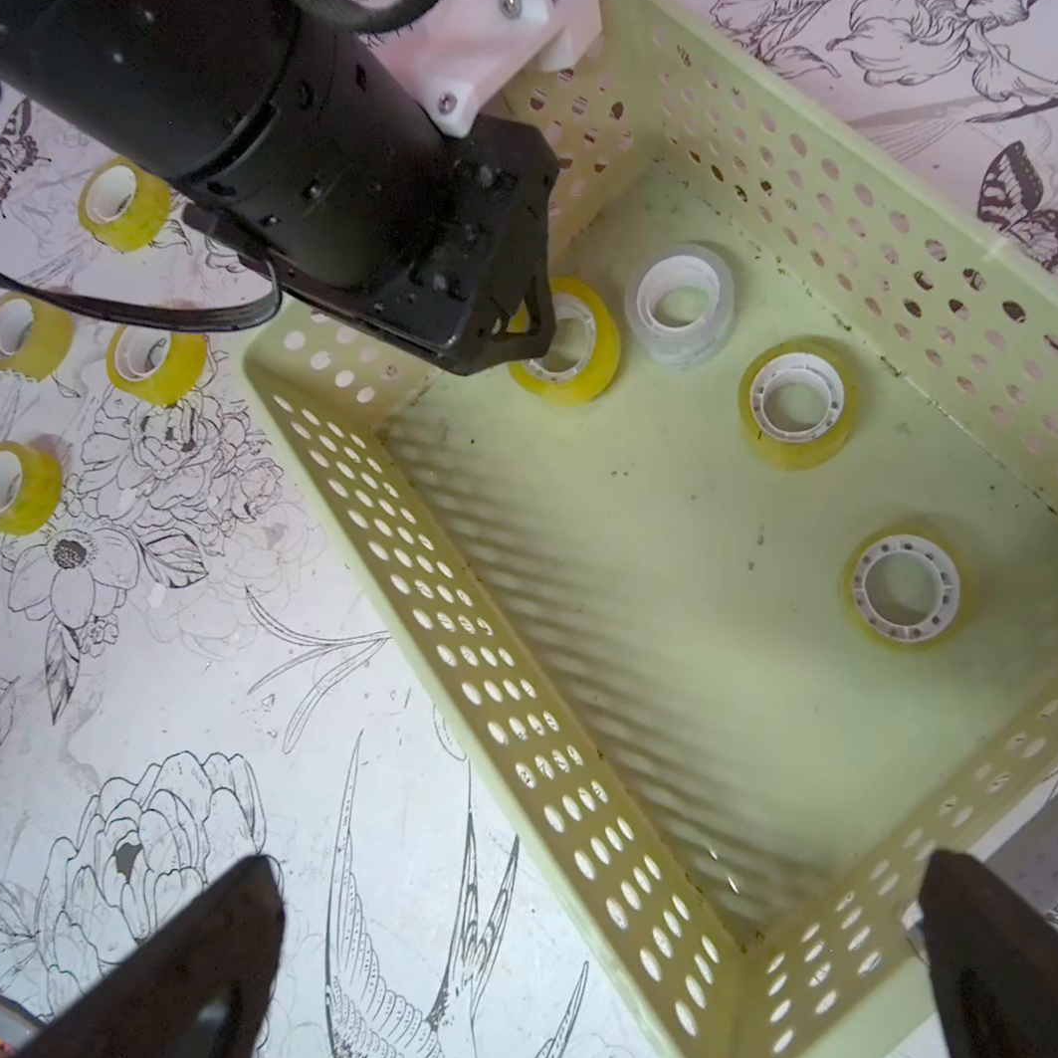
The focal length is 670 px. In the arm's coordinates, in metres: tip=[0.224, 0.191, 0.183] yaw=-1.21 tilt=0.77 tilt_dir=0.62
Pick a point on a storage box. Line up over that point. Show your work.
Storage box: pixel (472, 674)
Where the gripper would land: (719, 789)
Gap right in the picture ≈ -0.079 m
Gap up in the picture ≈ 0.037 m
Picture right, in the arm's axes = (cos(yaw), sin(yaw)) = (cos(-1.21), sin(-1.21)) = (0.353, -0.936)
Picture up, in the arm's axes = (-sin(yaw), cos(yaw)) = (0.936, 0.353)
Move = gap right * picture right + gap up * picture up = -0.079 * (0.353, -0.936) + 0.037 * (0.936, 0.353) = (0.007, 0.087) m
Goal = tip + move = (0.224, 0.191) + (0.007, 0.087) = (0.231, 0.278) m
Distance to move = sqrt(0.007^2 + 0.087^2) = 0.087 m
Lined up to begin with (within 0.02 m)? 0.087 >= 0.02, so no
